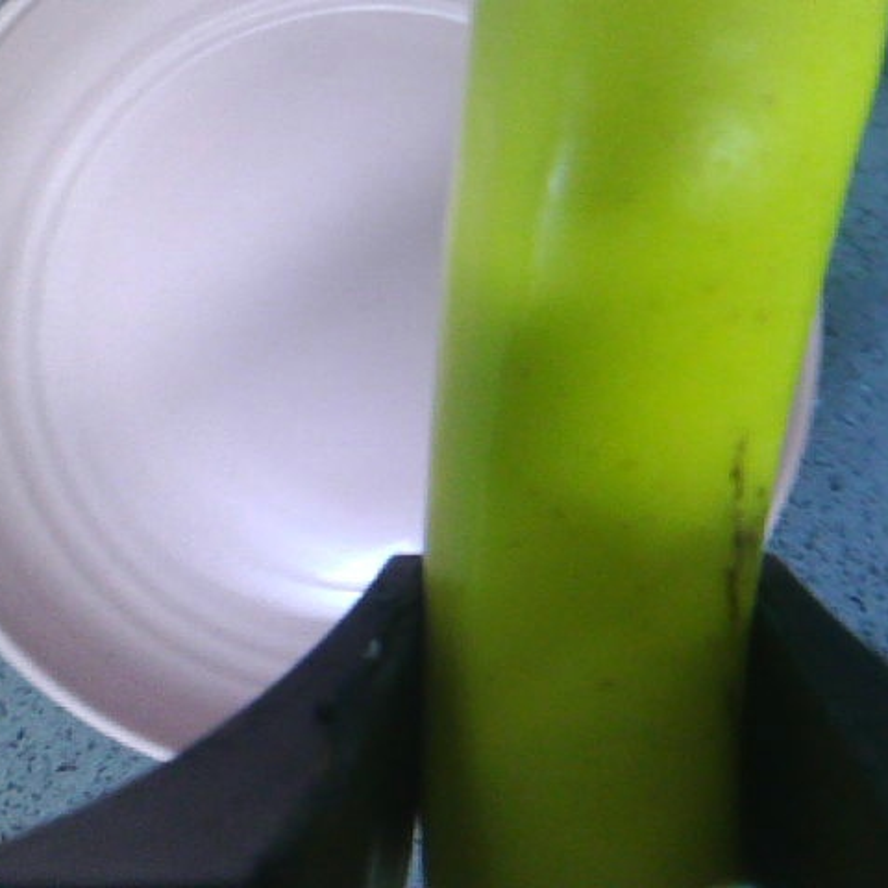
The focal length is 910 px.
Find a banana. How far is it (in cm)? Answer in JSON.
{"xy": [659, 148], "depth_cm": 8.3}
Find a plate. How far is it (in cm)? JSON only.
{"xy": [219, 174], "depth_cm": 20.8}
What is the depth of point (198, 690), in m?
0.20
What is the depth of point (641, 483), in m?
0.09
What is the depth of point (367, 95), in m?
0.21
